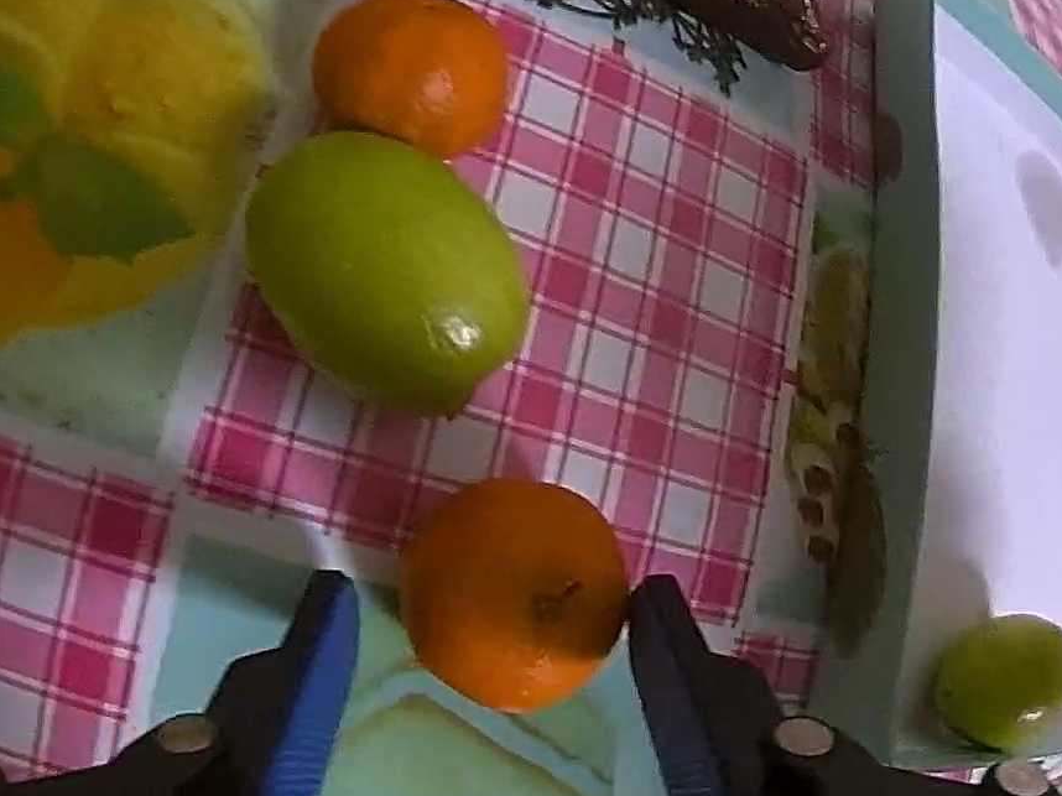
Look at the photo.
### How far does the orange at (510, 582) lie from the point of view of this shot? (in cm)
11 centimetres

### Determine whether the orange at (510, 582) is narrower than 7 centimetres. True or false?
true

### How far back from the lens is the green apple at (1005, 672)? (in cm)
16 centimetres

